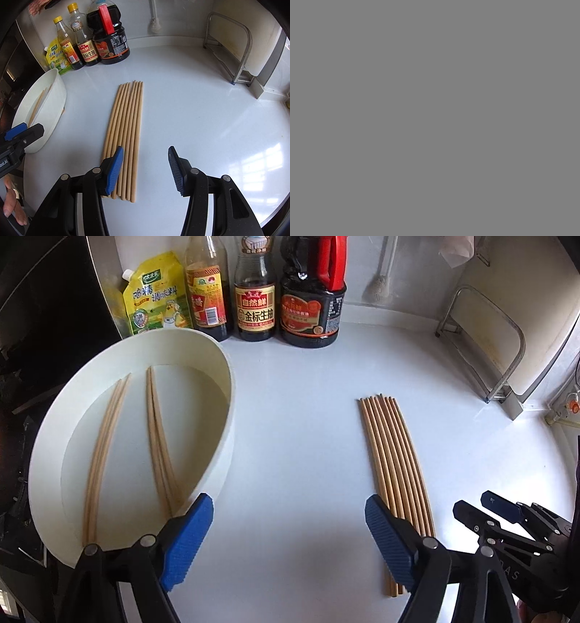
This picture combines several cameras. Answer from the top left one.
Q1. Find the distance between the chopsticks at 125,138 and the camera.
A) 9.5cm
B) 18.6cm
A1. B

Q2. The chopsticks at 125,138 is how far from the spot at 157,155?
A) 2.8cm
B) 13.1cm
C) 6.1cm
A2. C

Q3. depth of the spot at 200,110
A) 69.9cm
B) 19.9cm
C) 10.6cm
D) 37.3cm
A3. B

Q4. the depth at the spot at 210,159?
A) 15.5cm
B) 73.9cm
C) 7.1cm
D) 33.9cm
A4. A

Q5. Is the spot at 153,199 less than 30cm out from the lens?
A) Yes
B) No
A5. A

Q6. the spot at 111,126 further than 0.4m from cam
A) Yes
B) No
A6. B

